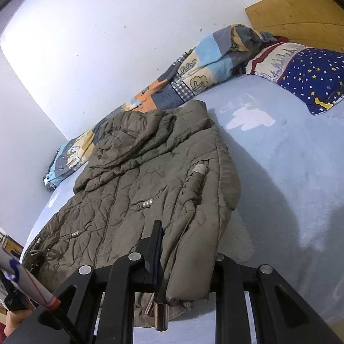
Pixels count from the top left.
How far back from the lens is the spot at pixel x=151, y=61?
96.7 cm.
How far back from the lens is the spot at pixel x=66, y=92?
104.4 cm.
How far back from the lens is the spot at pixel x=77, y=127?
125.2 cm.
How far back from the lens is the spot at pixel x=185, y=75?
66.4 cm.
